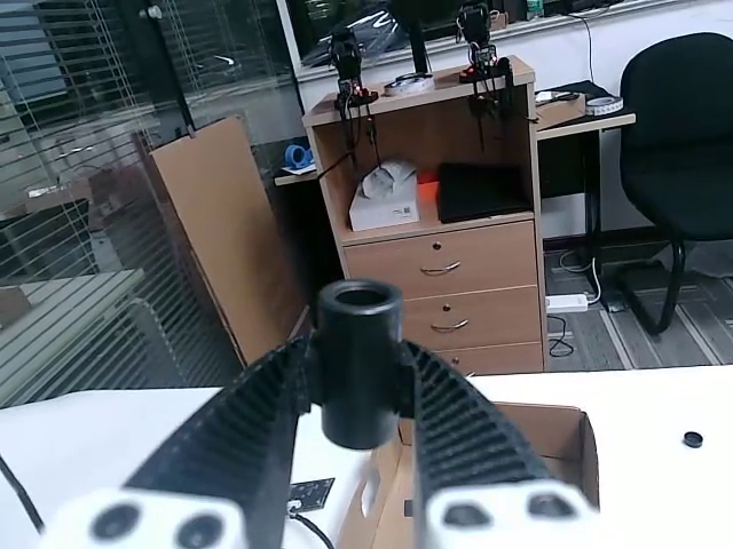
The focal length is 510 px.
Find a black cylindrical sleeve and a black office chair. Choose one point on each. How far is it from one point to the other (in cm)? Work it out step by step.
Black cylindrical sleeve: at (361, 395), depth ≈ 13.3 cm
Black office chair: at (682, 127), depth ≈ 224.5 cm
Gap across the image ≈ 148.7 cm
Depth gap = 224.5 − 13.3 = 211.2 cm
Total distance = √(gap across the image² + depth gap²) = √(148.7² + 211.2²) = 258.3 cm
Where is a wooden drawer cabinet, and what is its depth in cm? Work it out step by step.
Pixel: (441, 263)
Edge pixels: (351, 275), (533, 251)
Size in the image = √((533 − 351)² + (275 − 251)²) = 184 px
Physical size ≈ 56.3 cm
Distance = focal length × physical size ÷ size in the image = 510 × 56.3 ÷ 184 = 156.0 cm
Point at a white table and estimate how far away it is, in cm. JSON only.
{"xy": [104, 439], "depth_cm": 69.5}
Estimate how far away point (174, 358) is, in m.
1.256
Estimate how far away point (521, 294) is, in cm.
162.4
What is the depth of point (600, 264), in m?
2.712
